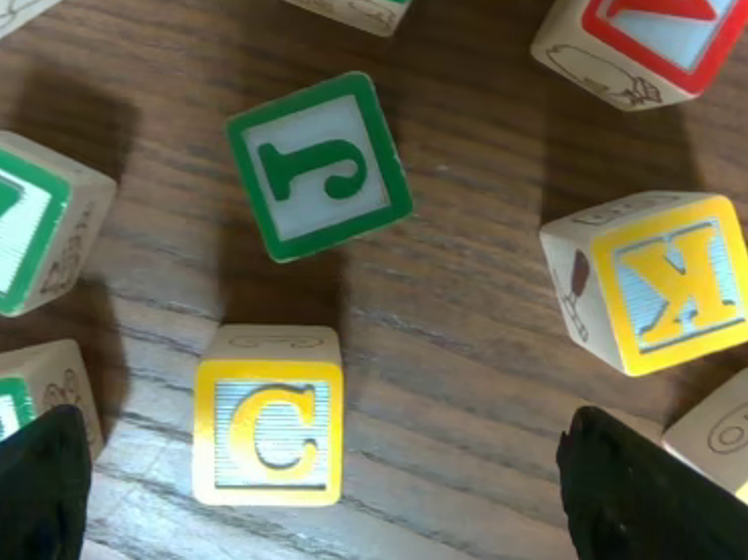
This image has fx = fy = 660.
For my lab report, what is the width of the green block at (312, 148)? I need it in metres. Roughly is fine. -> 0.03
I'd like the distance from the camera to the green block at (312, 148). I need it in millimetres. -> 125
